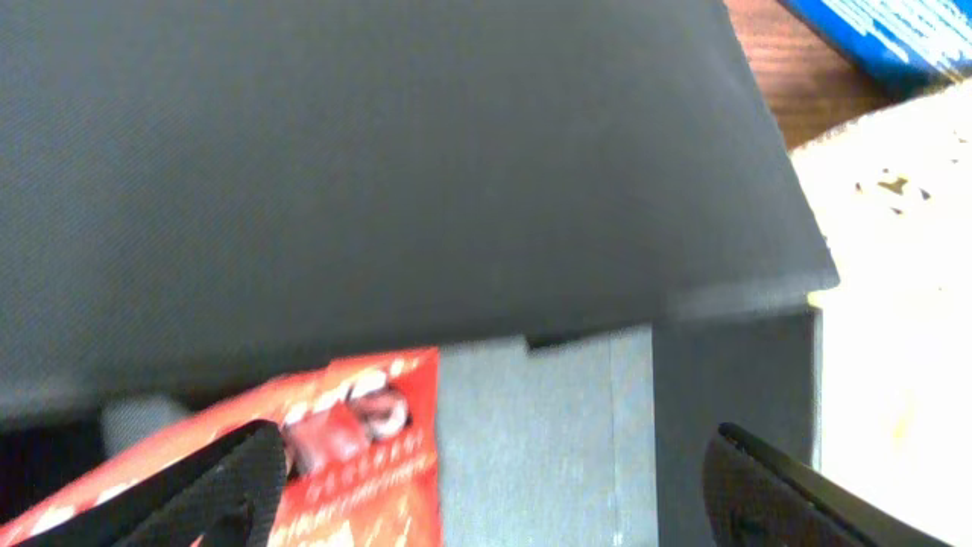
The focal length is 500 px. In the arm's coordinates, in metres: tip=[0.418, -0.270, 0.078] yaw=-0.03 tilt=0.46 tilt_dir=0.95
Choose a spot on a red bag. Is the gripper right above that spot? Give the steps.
Red bag: at (353, 411)
Where the gripper would land: (433, 367)
Offset right in the picture ≈ -0.025 m
Offset up in the picture ≈ -0.008 m
Picture right, in the arm's axes = (cos(yaw), sin(yaw)) = (cos(-0.03), sin(-0.03)) = (1.000, -0.030)
Picture up, in the arm's axes = (-sin(yaw), cos(yaw)) = (0.030, 1.000)
Move = offset right * picture right + offset up * picture up = -0.025 * (1.000, -0.030) + (-0.008) * (0.030, 1.000) = (-0.025, -0.007) m
Goal = tip + move = (0.418, -0.270) + (-0.025, -0.007) = (0.393, -0.277) m
Distance to move = sqrt((-0.025)^2 + (-0.007)^2) = 0.026 m
Lined up (within 0.02 m)? 0.026 >= 0.02, so no
